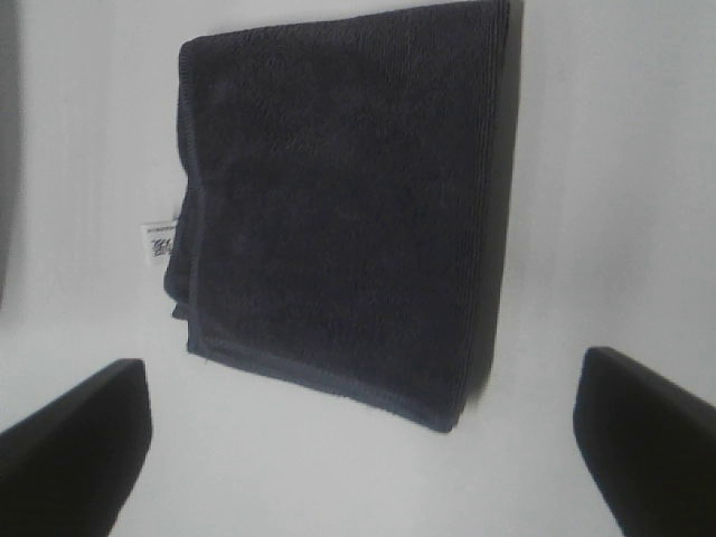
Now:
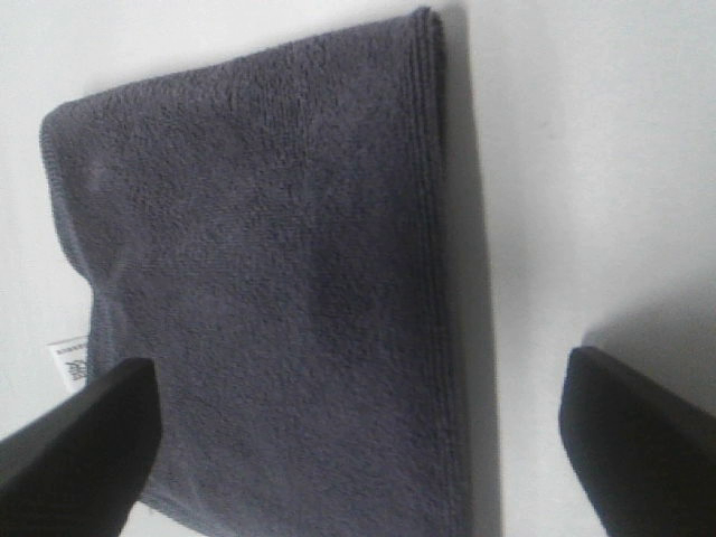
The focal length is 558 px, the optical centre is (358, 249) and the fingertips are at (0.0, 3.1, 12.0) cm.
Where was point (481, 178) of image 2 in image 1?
[519, 100]
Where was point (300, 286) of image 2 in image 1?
[386, 168]
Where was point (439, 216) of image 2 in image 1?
[495, 116]
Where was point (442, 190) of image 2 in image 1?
[499, 101]
